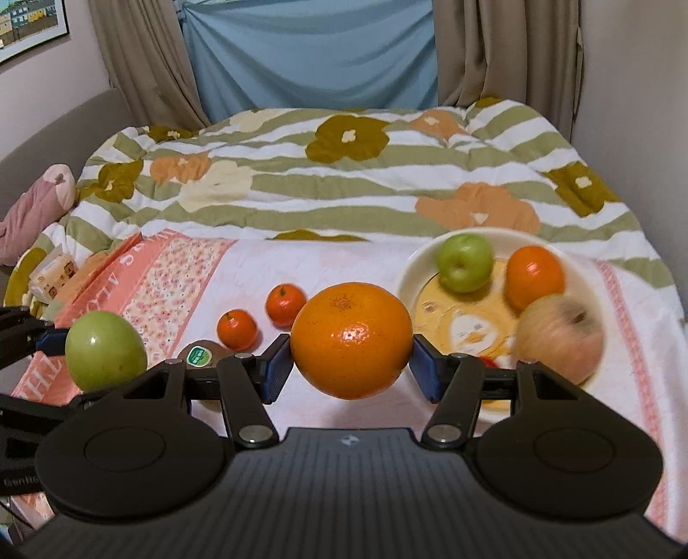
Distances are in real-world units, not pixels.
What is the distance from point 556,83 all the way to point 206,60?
161.5cm

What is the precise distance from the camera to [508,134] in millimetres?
891

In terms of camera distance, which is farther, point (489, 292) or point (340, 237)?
point (340, 237)

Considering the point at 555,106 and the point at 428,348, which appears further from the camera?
the point at 555,106

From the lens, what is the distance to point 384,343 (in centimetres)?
11.7

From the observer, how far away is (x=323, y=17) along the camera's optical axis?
1.09 m

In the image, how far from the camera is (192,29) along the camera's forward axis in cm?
110.0

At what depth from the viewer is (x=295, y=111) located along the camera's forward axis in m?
1.06

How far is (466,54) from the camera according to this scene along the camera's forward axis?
2.975ft

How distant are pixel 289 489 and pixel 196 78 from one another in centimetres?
176.4

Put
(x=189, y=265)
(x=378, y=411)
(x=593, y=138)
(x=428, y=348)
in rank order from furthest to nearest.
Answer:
(x=593, y=138), (x=189, y=265), (x=378, y=411), (x=428, y=348)

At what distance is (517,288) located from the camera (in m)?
0.25

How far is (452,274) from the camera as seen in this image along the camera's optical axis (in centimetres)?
27.1

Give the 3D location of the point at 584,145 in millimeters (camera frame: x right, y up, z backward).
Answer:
(999, 505, -1010)

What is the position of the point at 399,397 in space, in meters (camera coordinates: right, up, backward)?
(0.039, -0.102, -0.229)

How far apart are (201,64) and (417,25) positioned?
103.8cm

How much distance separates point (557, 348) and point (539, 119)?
99.3 centimetres

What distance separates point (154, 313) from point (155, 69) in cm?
142.0

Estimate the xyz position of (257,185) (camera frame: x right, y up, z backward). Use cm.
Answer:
(-23.8, 20.7, -80.6)

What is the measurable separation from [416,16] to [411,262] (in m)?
1.33

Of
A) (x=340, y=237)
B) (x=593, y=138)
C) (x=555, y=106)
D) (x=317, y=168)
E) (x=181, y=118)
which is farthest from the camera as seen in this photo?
(x=181, y=118)

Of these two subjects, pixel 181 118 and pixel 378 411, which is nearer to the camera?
pixel 378 411

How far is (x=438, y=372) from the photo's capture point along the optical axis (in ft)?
0.32
